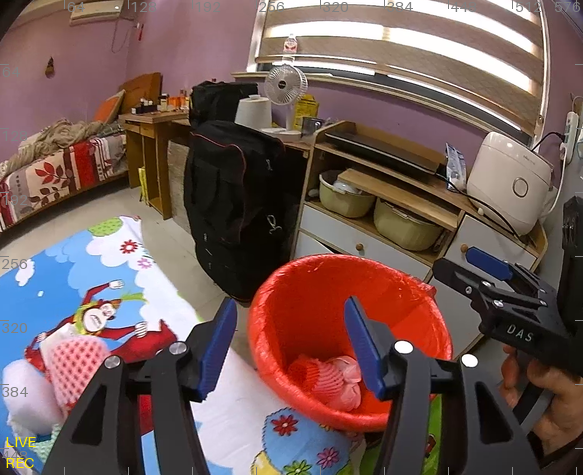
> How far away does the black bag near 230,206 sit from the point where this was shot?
78.8cm.
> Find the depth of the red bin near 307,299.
35.8cm.
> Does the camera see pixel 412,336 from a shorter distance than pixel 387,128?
Yes.
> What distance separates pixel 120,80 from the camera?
210.9cm.
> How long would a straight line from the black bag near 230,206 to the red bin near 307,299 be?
52.8cm.
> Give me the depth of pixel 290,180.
82.4cm.
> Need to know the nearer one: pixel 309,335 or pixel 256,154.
Pixel 309,335.
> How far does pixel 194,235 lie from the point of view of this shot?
107.9cm.
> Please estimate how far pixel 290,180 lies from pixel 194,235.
56.7cm.
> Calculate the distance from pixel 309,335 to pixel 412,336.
18.3cm.
